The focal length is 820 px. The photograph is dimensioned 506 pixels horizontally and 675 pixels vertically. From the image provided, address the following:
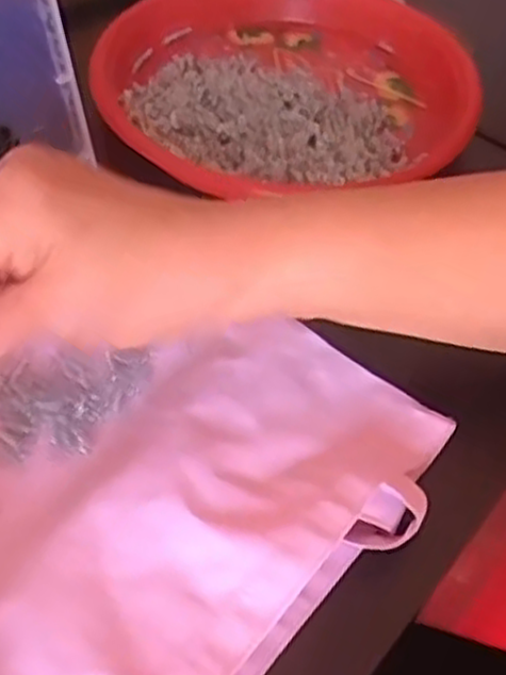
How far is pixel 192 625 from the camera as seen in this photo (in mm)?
293

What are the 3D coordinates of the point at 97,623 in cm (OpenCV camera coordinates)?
(-5.4, 10.0, 29.0)

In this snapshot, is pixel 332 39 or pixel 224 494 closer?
pixel 224 494

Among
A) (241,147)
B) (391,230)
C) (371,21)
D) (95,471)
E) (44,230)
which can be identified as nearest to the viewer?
(44,230)

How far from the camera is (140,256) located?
10.61 inches

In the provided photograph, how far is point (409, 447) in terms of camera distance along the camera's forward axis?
0.359 metres

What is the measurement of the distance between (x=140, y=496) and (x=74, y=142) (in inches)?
8.32

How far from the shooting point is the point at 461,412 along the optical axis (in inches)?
14.86

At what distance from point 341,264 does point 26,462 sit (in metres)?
0.160

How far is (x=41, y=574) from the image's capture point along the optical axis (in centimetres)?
30.4

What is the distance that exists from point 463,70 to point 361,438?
0.279 metres

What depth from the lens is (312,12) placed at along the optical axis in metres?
0.597

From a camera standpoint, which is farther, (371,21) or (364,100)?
(371,21)

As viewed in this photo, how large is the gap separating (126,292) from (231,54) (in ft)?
1.141

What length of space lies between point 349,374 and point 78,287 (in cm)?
16.6

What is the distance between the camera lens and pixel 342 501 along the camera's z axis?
0.323 m

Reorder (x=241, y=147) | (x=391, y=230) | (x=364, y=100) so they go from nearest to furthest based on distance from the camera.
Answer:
(x=391, y=230) < (x=241, y=147) < (x=364, y=100)

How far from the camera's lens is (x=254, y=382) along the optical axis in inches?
14.65

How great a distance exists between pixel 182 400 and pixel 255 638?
11.2cm

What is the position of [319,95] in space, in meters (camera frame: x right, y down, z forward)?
(0.043, -0.156, 0.530)

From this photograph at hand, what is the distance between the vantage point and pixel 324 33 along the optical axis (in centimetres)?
59.3

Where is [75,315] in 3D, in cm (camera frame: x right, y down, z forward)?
(-5.8, -0.7, 27.2)

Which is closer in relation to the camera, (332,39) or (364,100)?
(364,100)
